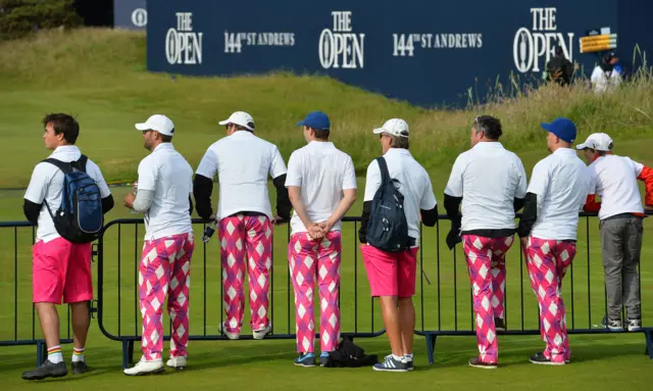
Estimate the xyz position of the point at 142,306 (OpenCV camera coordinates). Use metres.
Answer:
(-1.27, 0.77, 18.73)

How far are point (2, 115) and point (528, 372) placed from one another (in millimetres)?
57296

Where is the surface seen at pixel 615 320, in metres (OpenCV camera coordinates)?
(2.34, 1.01, 21.87)

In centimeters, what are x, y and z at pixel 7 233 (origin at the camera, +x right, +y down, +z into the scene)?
(-450, 53, 3822)

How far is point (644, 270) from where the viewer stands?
3142cm

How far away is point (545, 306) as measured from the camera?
762 inches

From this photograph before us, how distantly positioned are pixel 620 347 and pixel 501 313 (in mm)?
1781

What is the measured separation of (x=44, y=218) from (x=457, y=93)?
195 ft

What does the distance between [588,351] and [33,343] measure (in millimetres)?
4421

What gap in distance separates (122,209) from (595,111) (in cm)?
1257

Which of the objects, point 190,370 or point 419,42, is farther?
point 419,42

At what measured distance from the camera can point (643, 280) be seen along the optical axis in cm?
2998

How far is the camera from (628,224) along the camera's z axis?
21.5 metres

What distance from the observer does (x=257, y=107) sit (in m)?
79.2

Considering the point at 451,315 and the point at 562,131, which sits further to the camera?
the point at 451,315

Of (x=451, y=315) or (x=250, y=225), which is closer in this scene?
(x=250, y=225)

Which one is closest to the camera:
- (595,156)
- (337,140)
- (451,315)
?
(595,156)

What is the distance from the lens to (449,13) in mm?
77500

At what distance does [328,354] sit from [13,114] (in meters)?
57.1

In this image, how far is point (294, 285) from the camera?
1944 cm

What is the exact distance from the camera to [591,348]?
21500mm

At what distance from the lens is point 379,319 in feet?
83.6

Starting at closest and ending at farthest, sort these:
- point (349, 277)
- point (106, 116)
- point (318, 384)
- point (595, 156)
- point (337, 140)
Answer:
point (318, 384) → point (595, 156) → point (349, 277) → point (337, 140) → point (106, 116)
